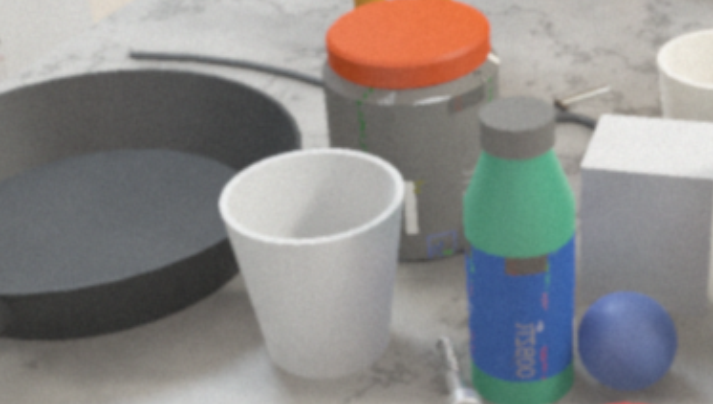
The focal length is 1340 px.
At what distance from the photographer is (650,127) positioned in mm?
638

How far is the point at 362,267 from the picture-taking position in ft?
1.90

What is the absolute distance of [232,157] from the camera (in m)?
0.78

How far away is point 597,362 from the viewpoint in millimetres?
571

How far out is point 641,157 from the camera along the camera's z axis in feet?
2.01

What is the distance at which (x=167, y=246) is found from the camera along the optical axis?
71.6cm

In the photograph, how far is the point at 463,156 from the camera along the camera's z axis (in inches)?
25.93

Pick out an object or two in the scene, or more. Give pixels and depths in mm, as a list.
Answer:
- bolt (461, 397): 570 mm
- pan (37, 224): 747 mm

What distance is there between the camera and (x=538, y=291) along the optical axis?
553 millimetres
